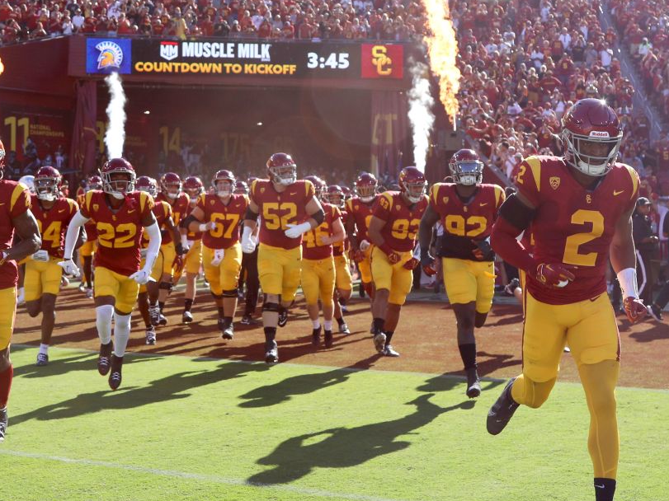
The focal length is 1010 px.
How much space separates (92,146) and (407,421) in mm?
22613

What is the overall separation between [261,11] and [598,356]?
85.6 ft

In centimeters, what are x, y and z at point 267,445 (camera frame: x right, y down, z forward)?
(-44, 127, 654)

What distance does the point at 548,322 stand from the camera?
17.5 feet

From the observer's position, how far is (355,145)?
34164 mm

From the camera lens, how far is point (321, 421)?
7.37 m

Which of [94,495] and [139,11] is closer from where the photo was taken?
[94,495]

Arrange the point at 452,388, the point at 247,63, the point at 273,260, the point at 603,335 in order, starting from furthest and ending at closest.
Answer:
the point at 247,63 → the point at 273,260 → the point at 452,388 → the point at 603,335

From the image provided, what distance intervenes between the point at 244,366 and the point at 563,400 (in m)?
3.28

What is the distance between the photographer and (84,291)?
17.6m

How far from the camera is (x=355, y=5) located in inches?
1256

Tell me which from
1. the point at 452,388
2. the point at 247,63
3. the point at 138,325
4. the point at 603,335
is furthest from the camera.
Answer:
the point at 247,63

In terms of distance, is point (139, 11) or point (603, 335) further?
point (139, 11)

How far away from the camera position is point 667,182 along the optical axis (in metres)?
25.3

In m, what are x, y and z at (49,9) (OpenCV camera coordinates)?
(-8.27, -7.00, 28.74)

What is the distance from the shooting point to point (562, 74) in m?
29.4

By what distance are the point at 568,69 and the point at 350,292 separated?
1774 cm

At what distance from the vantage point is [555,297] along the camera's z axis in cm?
529

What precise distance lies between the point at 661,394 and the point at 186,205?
8.00 m

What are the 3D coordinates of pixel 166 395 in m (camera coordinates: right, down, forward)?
(-1.40, 1.21, 8.32)

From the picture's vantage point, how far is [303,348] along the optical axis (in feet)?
37.5

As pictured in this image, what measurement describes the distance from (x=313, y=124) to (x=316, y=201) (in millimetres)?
24069

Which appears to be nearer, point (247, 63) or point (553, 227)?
point (553, 227)
